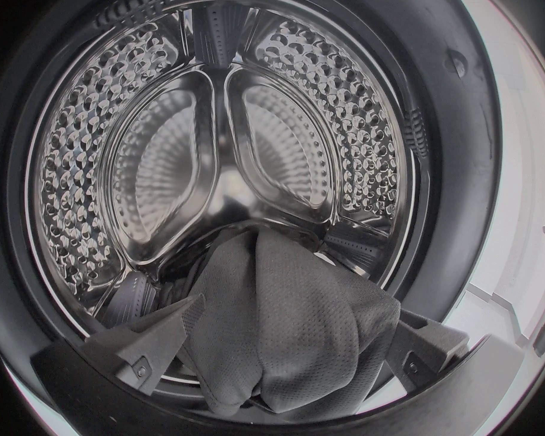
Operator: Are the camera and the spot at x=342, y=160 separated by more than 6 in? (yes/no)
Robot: yes
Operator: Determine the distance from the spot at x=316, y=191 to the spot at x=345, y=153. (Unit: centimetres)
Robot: about 9.9 cm
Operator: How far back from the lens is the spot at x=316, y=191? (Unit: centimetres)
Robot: about 32.5 cm
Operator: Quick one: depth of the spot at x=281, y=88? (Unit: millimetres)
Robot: about 221 mm
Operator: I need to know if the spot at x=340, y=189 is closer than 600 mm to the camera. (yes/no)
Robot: yes
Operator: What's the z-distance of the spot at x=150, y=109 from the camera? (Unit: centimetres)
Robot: about 17.2 cm
